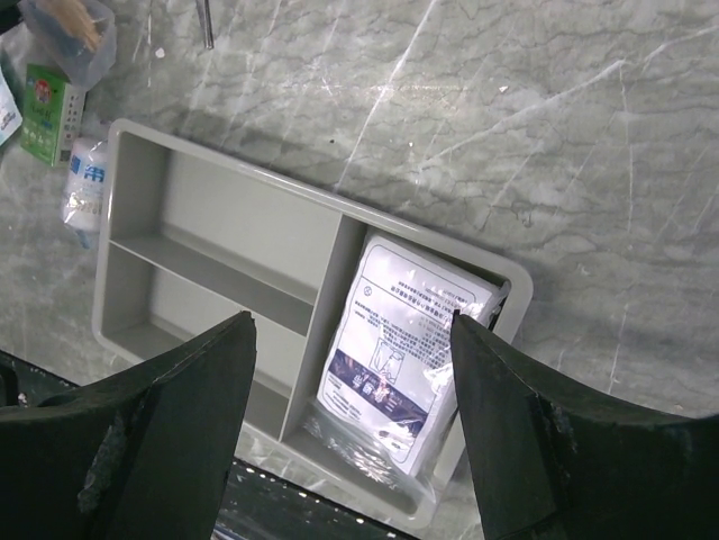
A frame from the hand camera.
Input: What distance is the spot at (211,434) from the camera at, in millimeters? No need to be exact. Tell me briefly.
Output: Close to 107 millimeters.
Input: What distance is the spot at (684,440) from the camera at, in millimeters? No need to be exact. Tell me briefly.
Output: 43 millimeters from the camera.
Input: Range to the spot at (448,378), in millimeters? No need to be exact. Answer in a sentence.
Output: Its depth is about 190 millimeters.
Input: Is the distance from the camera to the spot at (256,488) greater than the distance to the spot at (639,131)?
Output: yes
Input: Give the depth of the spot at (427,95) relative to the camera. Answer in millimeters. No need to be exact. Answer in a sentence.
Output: I'd say 208 millimeters.
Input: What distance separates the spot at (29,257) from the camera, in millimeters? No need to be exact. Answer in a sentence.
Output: It's about 350 millimeters away.
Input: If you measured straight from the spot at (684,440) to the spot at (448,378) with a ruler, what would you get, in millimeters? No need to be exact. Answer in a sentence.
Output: They're about 151 millimeters apart.
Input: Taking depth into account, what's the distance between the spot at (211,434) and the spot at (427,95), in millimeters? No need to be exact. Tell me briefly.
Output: Close to 172 millimeters.
